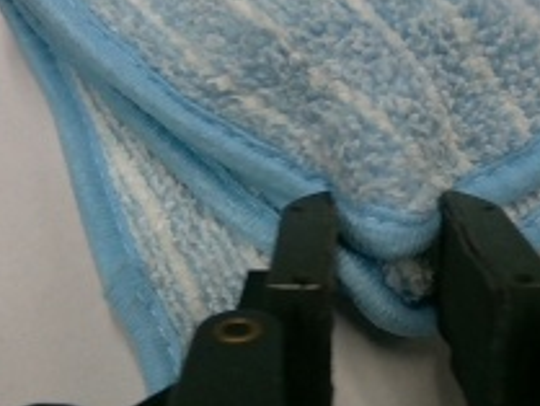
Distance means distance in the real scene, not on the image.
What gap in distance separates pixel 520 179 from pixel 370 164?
2.7 cm

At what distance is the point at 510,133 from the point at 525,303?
46 millimetres

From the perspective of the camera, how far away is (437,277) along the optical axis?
91mm

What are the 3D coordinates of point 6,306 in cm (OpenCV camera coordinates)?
(-5.3, 2.1, 12.1)

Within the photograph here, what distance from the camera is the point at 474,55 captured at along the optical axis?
0.113 m

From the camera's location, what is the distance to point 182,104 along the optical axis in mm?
114

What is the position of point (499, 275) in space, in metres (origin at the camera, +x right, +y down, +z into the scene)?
(0.030, 0.009, 0.070)

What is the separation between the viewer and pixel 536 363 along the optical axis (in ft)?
0.227

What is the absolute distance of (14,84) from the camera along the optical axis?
150 millimetres

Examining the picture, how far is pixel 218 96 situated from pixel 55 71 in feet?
0.166

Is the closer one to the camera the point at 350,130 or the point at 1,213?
the point at 350,130

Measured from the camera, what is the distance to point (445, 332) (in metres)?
0.092

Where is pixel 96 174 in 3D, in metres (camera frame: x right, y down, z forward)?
(-0.035, -0.006, 0.121)

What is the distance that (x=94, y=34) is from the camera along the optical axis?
12.7 centimetres

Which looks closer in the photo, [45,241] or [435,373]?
[435,373]

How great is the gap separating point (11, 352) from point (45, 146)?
0.150ft

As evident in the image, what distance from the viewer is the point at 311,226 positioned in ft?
0.294

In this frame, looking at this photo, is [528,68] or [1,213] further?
[1,213]

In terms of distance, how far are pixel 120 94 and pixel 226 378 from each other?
0.262ft

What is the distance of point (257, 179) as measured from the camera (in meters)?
0.107

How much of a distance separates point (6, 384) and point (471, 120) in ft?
0.338
